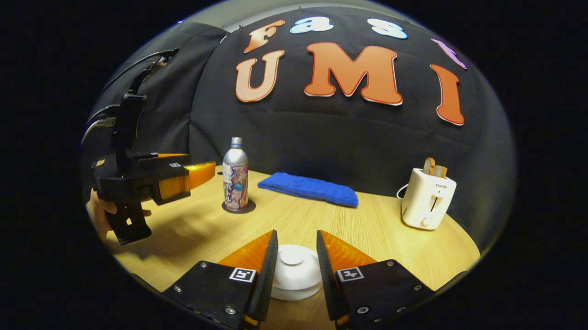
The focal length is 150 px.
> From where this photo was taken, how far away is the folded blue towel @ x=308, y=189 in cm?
51.9 centimeters.
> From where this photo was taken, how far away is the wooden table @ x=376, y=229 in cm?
30.3 centimeters.
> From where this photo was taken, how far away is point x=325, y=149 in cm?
57.0 centimeters.
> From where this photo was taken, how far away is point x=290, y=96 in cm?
56.1 centimeters.
